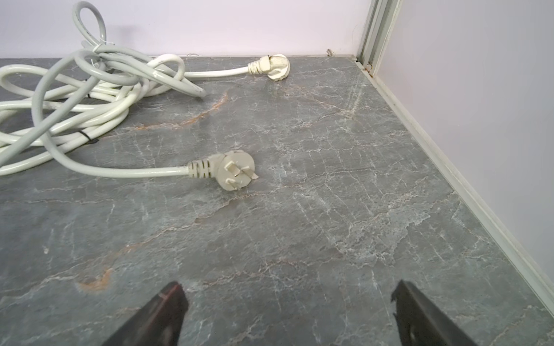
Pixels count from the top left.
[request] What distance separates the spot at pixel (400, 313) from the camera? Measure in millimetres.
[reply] 93 millimetres
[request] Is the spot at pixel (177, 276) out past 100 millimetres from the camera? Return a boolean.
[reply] True
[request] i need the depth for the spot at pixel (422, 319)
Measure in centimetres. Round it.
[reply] 8 centimetres
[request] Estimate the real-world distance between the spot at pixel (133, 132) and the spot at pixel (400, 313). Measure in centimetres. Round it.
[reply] 27 centimetres
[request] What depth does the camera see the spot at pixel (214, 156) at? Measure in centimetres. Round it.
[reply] 22 centimetres
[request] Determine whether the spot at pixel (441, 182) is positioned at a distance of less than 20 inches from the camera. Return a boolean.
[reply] True
